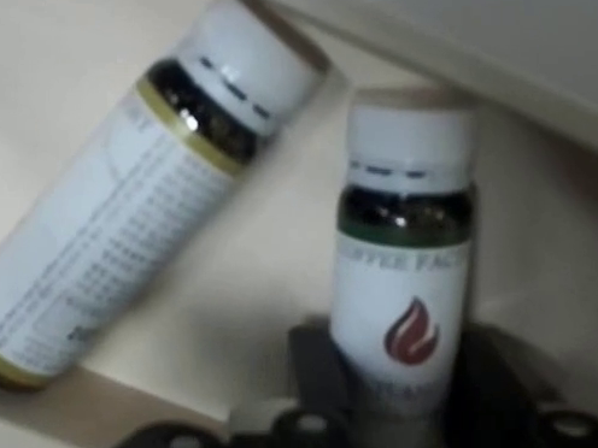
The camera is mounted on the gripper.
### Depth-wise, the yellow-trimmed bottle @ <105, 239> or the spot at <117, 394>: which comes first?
the yellow-trimmed bottle @ <105, 239>

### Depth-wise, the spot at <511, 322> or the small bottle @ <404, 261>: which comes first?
the small bottle @ <404, 261>

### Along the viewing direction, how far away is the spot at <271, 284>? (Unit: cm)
17.2 centimetres

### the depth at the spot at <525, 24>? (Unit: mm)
162 millimetres

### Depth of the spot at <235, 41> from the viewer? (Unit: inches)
5.5 inches

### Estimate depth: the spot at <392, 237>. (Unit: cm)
14.4 centimetres

